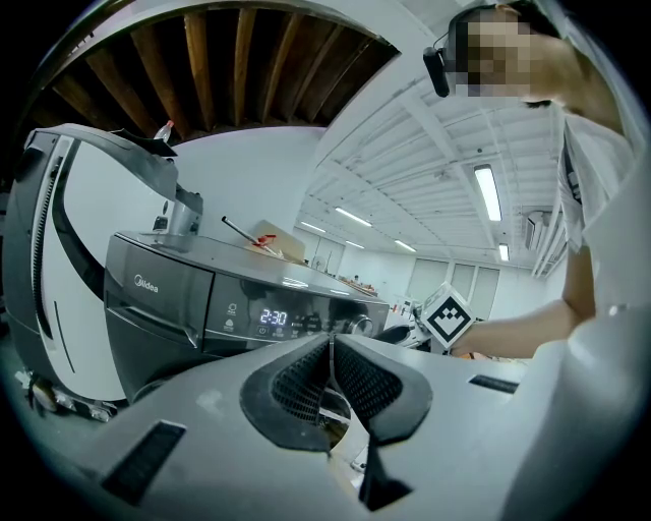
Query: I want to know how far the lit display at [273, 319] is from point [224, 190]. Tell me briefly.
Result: Looks like 156.4 cm.
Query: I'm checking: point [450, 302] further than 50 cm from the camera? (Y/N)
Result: N
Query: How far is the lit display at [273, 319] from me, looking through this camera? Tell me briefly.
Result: I'd estimate 22.5 cm.
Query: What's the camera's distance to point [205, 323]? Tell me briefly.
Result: Approximately 17.6 cm.
